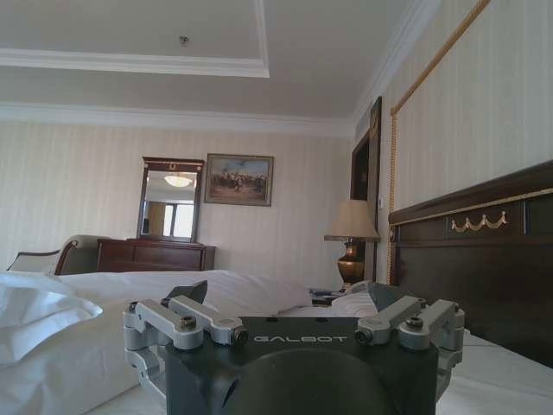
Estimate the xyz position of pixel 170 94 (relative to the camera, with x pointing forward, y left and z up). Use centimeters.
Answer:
(352.3, 106.9, 120.3)

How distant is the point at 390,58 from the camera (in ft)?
8.370

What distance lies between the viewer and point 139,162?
3.947 m

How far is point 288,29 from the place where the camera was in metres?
2.407

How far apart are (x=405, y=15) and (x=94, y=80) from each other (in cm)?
285.2

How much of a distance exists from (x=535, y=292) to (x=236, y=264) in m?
3.123

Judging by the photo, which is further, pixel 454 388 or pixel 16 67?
pixel 16 67

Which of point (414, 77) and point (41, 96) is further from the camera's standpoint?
point (41, 96)

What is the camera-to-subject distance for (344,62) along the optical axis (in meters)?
2.777

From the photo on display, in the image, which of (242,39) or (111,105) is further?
(111,105)

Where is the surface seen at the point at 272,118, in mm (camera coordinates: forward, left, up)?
(3955, 6, 1062)

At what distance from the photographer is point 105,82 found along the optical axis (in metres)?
3.339

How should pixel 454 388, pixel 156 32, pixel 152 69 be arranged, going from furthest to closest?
pixel 152 69
pixel 156 32
pixel 454 388

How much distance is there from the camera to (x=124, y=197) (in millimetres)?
3903

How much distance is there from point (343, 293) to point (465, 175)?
129.2 centimetres

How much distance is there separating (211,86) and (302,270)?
214.4cm

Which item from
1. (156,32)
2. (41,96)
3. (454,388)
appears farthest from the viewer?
(41,96)

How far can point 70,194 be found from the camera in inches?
154.29

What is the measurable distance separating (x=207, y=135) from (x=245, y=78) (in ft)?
3.460

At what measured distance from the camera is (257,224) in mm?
3839

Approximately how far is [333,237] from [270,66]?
5.079 ft

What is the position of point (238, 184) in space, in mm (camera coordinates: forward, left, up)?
(3886, 391, 289)

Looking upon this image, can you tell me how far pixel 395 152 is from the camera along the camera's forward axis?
233.3 cm
